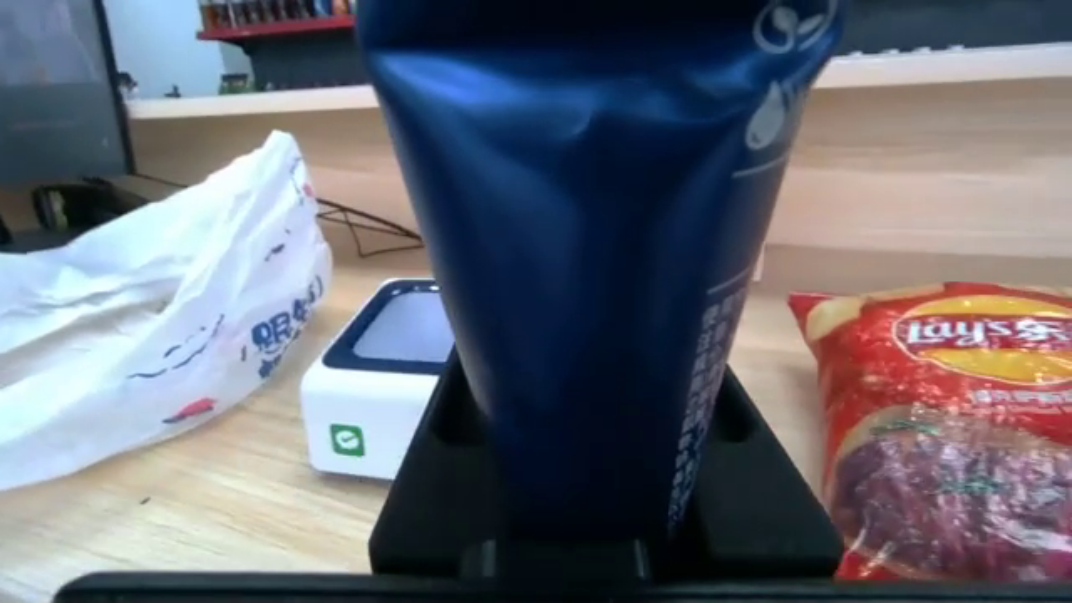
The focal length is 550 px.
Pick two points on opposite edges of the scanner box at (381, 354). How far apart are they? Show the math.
Real size ≈ 12.3 cm
Opposite edges: (328, 471), (416, 278)
Size in the image = sqrt((416 - 328)^2 + (471 - 278)^2) = 212 px
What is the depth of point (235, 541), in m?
0.25
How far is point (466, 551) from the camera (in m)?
0.06
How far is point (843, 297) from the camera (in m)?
0.31
